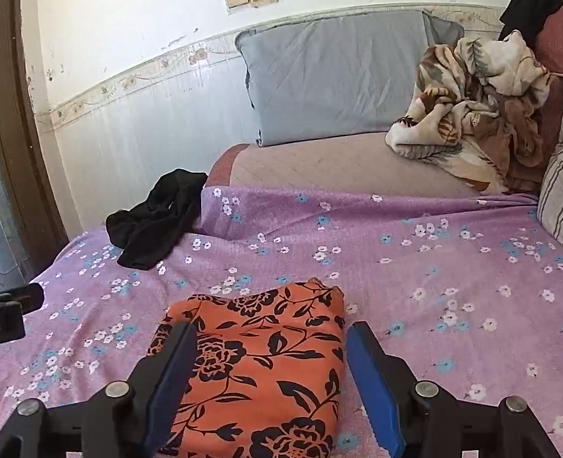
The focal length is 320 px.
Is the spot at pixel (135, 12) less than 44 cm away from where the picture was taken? No
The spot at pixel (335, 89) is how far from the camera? About 79.3 cm
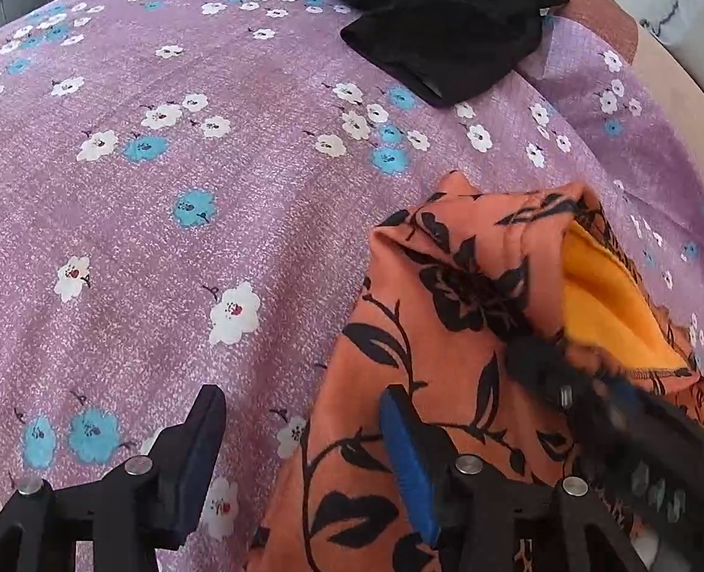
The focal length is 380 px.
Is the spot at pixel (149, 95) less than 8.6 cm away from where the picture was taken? No
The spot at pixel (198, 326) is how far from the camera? About 13.8 cm
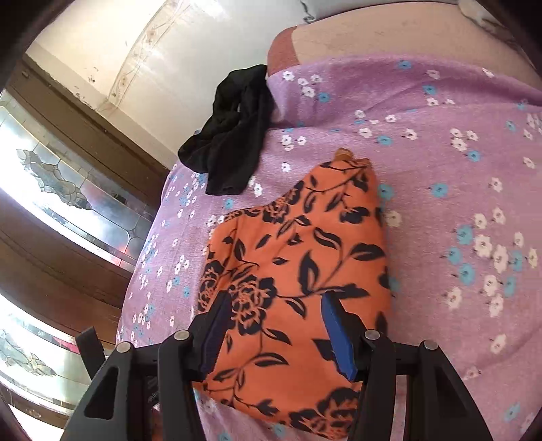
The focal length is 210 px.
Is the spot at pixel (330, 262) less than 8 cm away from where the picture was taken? No
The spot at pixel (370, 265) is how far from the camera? About 15.6 cm
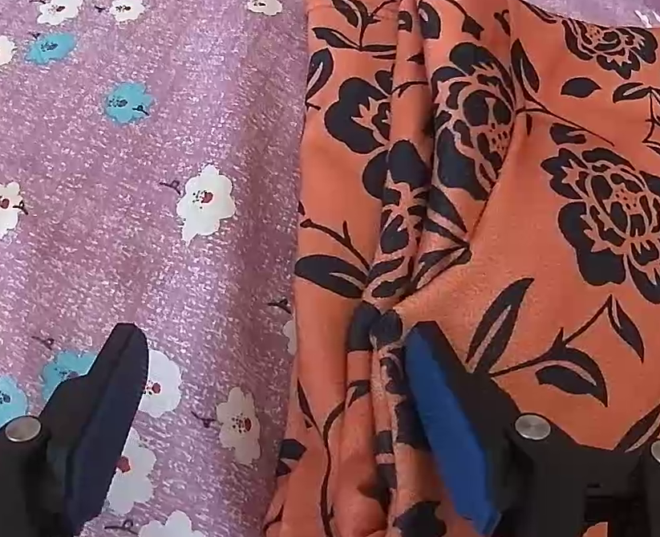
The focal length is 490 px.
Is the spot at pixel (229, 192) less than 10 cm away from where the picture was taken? No
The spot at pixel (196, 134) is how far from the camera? About 17.5 cm
